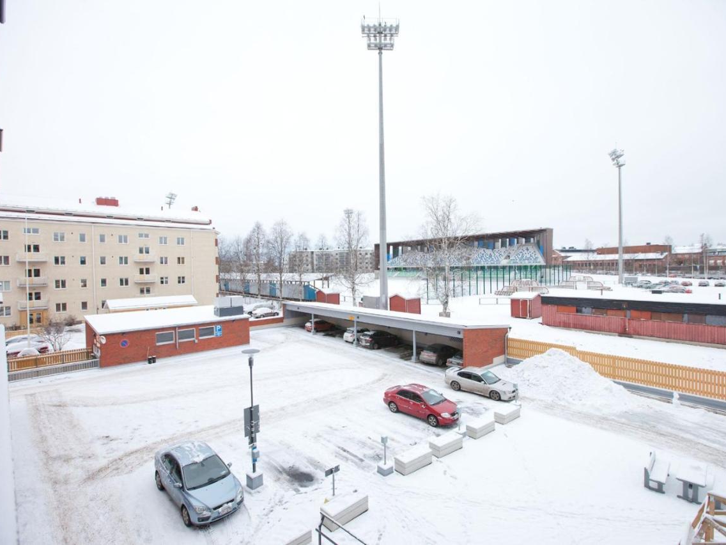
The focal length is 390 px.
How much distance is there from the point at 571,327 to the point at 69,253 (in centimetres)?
4728

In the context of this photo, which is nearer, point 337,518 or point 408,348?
point 337,518

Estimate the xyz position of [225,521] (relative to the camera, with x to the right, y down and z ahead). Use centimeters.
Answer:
(-331, 602, 939)

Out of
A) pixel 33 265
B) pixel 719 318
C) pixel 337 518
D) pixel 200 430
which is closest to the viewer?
pixel 337 518

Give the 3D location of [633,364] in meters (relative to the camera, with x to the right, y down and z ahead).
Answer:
(12.51, 4.23, 17.82)

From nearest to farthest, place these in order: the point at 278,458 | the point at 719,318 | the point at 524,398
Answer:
the point at 278,458 < the point at 524,398 < the point at 719,318

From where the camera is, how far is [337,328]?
34.3 meters

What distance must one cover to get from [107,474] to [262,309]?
105ft

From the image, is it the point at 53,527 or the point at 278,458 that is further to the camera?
the point at 278,458

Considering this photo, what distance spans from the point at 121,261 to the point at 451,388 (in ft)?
130

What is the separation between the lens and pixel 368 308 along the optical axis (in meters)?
31.4

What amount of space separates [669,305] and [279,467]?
27.2m

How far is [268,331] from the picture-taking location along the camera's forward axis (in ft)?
113

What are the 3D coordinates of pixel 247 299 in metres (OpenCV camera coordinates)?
(-17.64, 4.05, 59.44)

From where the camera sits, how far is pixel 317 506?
9828 millimetres

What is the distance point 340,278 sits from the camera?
54.2m

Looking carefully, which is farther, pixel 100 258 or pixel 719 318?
pixel 100 258

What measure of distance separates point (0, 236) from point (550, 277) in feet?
231

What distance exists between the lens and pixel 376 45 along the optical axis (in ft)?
104

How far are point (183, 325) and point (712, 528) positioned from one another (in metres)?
26.4

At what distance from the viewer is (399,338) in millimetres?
29752

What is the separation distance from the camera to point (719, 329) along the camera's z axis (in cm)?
2372

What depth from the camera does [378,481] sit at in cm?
1093
